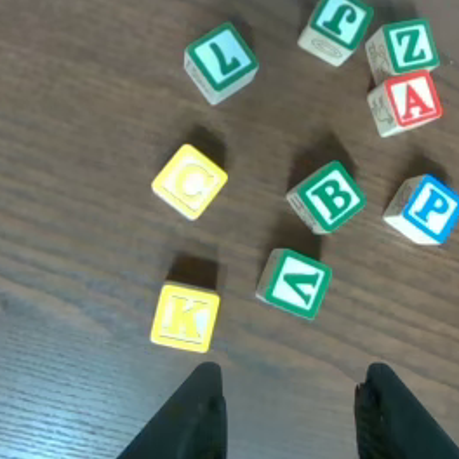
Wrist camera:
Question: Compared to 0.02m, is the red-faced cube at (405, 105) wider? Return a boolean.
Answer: True

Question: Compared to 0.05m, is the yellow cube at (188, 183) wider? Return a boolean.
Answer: False

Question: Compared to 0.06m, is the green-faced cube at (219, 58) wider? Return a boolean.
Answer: False

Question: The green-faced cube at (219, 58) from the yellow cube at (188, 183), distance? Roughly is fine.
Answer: 0.07m

